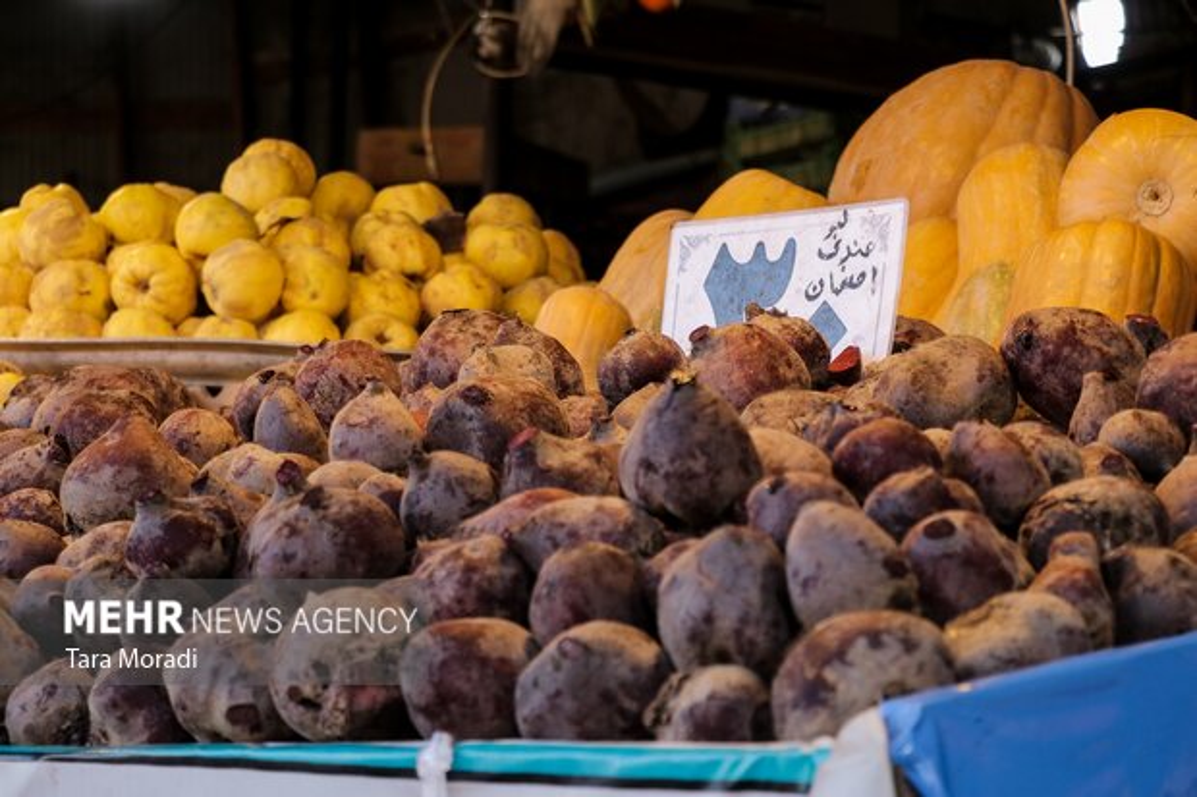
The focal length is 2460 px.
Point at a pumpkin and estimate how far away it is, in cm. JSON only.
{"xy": [954, 132], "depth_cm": 303.0}
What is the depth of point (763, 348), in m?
2.014
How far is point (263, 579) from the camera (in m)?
1.804
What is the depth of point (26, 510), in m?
2.047
